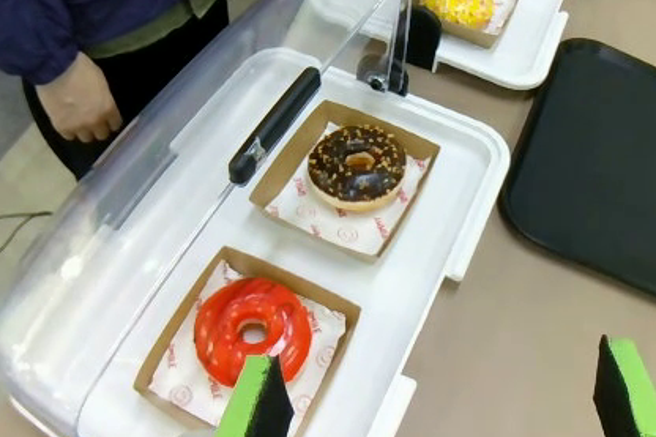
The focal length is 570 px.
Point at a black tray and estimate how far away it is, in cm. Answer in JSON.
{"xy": [620, 186], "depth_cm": 59.2}
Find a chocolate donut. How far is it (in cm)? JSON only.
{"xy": [357, 163], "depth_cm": 53.6}
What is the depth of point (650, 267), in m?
0.538
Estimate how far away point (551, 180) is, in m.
0.585
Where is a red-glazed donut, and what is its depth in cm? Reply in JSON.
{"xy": [248, 302], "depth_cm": 43.1}
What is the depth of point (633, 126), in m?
0.649
